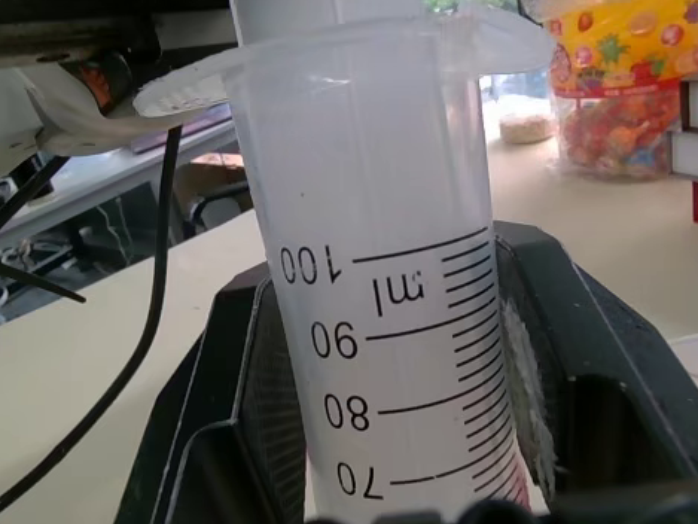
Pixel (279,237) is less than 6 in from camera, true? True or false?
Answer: true
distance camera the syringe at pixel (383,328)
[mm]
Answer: The syringe at pixel (383,328) sits about 75 mm away.
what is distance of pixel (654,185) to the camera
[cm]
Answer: Pixel (654,185) sits about 46.3 cm away.
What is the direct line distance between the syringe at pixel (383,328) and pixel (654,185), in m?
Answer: They're about 0.459 m apart.
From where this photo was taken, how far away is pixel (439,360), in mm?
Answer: Estimated at 77 mm.
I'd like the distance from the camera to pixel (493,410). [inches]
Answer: 3.3 in from the camera.
